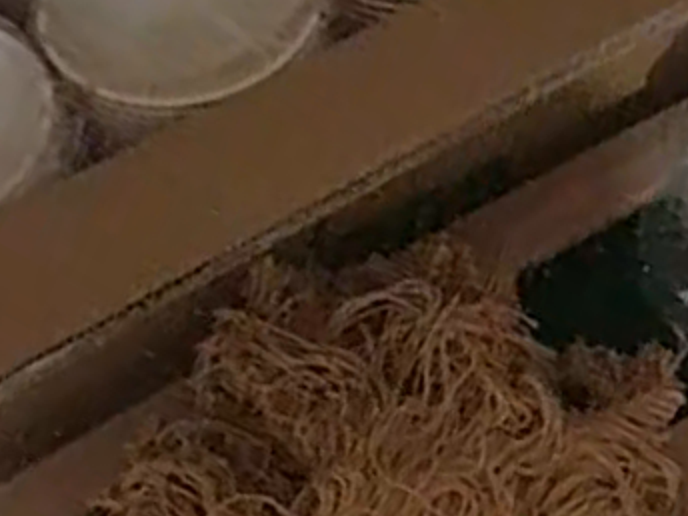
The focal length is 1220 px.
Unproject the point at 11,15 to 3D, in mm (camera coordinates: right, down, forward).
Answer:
(-191, -139, 727)

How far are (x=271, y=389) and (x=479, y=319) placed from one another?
120mm

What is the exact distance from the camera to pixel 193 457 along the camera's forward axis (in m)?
0.64

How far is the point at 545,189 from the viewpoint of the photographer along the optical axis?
0.77 metres

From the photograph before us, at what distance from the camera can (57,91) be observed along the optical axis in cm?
67.4

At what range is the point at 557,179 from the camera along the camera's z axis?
0.77m

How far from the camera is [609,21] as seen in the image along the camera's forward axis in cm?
77.7

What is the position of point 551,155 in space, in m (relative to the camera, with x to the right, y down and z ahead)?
(0.133, -0.065, 0.781)

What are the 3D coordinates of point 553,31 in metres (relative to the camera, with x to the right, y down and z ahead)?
(0.132, -0.142, 0.774)

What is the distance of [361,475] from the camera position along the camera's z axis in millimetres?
610

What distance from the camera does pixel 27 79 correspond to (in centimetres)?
68.0

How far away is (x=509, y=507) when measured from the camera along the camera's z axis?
60.5 centimetres

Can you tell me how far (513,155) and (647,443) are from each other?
21.8 cm

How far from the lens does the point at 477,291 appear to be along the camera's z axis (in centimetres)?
69.2
